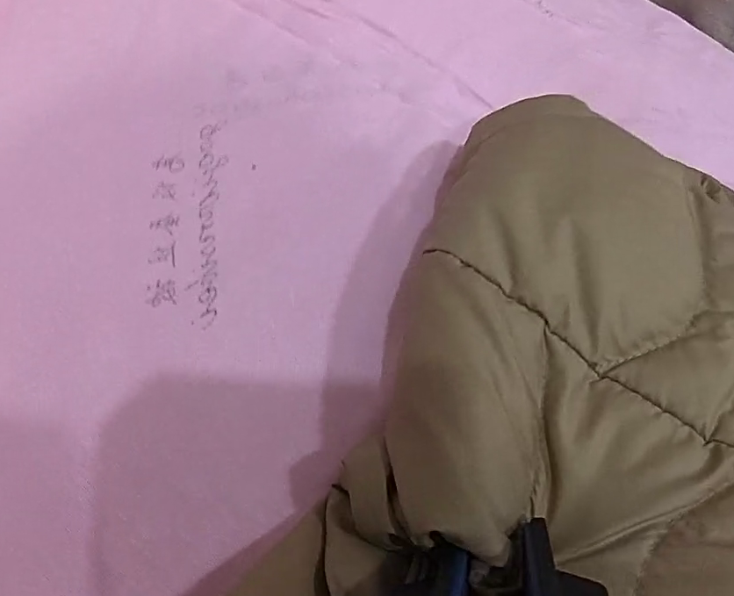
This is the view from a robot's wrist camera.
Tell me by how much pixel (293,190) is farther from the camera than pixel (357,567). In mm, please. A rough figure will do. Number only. 86
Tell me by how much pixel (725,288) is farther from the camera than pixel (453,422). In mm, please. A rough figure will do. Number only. 40
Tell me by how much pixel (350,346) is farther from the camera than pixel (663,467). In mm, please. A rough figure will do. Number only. 37
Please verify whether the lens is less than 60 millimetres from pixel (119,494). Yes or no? no
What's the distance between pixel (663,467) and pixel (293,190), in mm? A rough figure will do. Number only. 148
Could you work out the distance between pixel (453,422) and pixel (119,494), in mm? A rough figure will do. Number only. 85
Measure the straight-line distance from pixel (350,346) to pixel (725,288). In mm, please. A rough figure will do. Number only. 125
